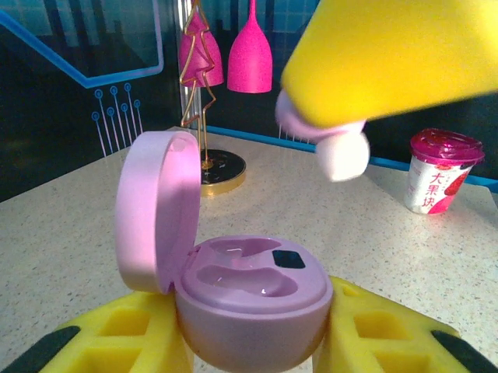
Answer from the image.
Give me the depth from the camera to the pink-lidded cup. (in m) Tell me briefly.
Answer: Depth: 0.412 m.
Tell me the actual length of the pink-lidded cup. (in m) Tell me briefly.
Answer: Around 0.123 m, longest side.
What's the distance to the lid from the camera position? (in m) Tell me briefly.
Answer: About 0.055 m.
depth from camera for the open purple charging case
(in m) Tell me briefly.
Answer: I'd say 0.061 m.
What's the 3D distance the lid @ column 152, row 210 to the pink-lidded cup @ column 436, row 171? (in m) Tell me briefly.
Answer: I'd say 0.450 m.
